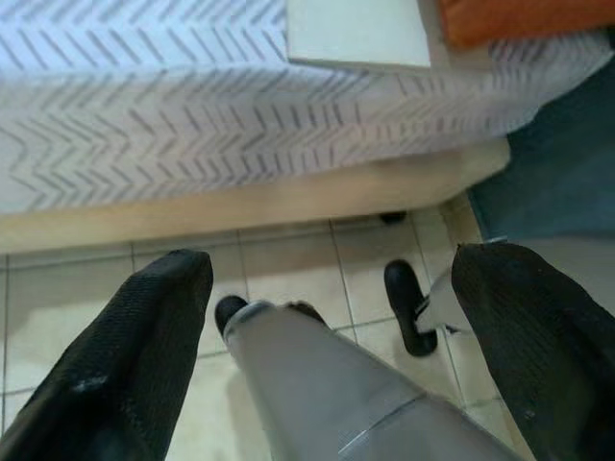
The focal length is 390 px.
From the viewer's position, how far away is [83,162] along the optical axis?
1.299 ft

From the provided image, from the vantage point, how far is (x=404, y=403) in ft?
0.47

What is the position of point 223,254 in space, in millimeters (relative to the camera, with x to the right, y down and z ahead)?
(-154, 45, 692)

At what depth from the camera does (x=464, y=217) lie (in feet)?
2.70

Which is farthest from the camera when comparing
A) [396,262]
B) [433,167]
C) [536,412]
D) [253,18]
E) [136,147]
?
[396,262]

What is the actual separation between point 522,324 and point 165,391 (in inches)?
2.68

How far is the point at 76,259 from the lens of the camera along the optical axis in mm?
626

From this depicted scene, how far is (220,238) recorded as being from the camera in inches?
27.52

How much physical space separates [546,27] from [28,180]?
52.7 cm

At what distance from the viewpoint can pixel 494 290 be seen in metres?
0.08

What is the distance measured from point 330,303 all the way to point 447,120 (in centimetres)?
40.0

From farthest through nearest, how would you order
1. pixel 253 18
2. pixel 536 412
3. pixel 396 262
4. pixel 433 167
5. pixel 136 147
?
pixel 396 262 > pixel 433 167 > pixel 136 147 > pixel 253 18 > pixel 536 412

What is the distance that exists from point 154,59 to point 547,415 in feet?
1.10

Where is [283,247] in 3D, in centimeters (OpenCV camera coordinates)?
(-4.9, 3.2, 72.5)

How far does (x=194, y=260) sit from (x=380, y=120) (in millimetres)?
355

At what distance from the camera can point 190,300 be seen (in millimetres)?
85

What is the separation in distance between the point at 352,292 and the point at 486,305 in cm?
65.2

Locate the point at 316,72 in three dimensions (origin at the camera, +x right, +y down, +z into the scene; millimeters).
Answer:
(5, -138, 340)

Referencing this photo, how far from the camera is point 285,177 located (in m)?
0.49

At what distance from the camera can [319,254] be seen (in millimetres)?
739

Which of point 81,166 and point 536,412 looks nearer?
point 536,412

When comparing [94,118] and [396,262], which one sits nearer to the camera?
[94,118]
